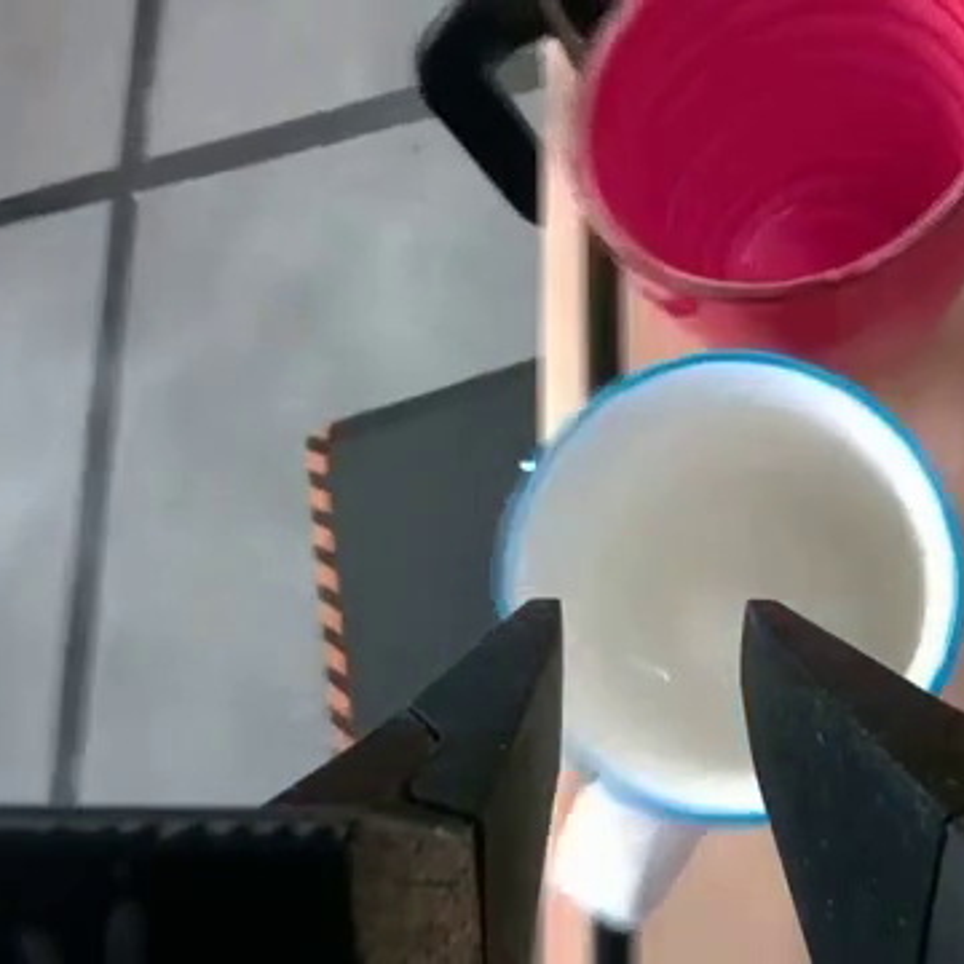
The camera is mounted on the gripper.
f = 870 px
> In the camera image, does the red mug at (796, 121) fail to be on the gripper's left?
yes
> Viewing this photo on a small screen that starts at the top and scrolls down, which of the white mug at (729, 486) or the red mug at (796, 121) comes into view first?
the red mug
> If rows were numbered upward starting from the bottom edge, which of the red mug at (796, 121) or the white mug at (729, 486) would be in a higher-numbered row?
the red mug
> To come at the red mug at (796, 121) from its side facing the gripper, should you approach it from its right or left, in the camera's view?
left
